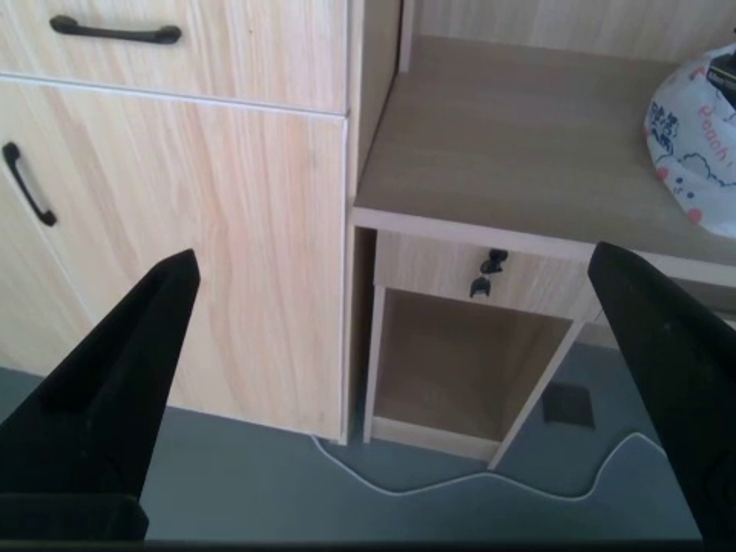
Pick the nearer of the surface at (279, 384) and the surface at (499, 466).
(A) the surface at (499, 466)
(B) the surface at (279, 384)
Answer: B
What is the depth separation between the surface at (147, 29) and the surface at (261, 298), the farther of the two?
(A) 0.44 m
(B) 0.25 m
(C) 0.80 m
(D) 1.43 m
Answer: B
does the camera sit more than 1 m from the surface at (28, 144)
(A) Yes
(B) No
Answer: B
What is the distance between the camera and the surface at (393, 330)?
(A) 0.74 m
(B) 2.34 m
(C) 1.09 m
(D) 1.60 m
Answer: C
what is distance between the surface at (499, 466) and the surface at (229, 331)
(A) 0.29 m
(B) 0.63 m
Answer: B
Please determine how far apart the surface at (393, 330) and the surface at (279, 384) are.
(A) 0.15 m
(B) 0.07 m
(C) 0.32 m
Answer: C
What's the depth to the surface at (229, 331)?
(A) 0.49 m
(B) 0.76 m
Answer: B
